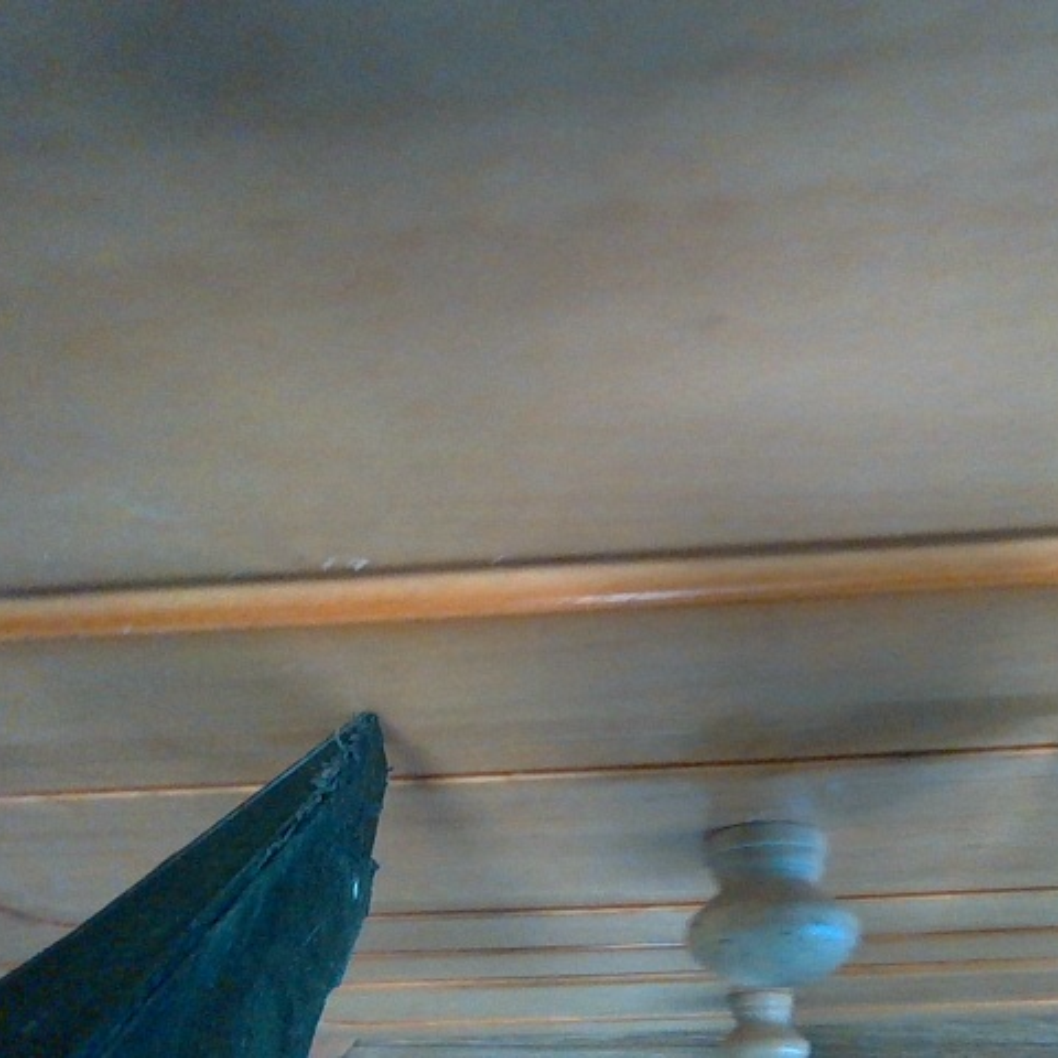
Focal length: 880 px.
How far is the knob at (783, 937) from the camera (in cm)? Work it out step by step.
Actual size ≈ 2.7 cm
Endpoints: (686, 937), (858, 937)
Size in pixels = 858 − 686 = 172 px
Depth = focal length × actual size / size in pixels = 880 × 2.7 / 172 = 13.8 cm
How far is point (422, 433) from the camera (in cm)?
6.7
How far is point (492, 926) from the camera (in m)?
0.155
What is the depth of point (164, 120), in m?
0.057
